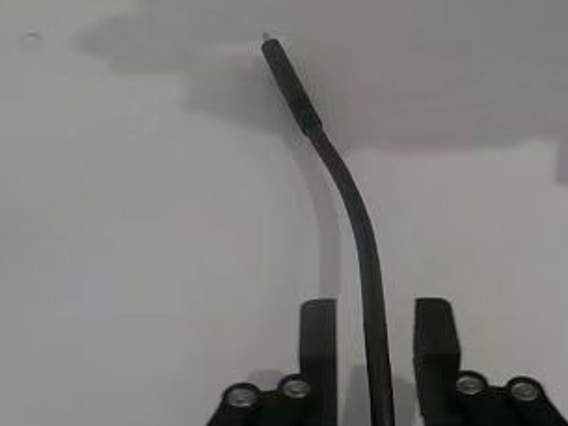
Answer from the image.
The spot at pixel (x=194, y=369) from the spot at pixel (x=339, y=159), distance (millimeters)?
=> It comes to 75 millimeters.
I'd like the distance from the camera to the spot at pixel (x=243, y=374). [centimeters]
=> Depth: 18.6 centimeters.
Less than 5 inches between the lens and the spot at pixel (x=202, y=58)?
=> No
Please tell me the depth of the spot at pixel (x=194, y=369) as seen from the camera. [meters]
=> It's about 0.189 meters away.
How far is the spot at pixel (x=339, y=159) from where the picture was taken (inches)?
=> 8.6 inches from the camera.
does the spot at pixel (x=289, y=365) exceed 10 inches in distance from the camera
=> No
